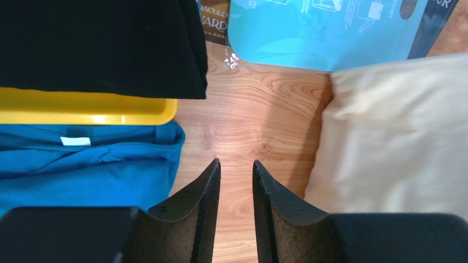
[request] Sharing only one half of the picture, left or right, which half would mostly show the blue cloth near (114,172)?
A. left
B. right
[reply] A
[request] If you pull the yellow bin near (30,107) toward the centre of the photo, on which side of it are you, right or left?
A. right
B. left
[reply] A
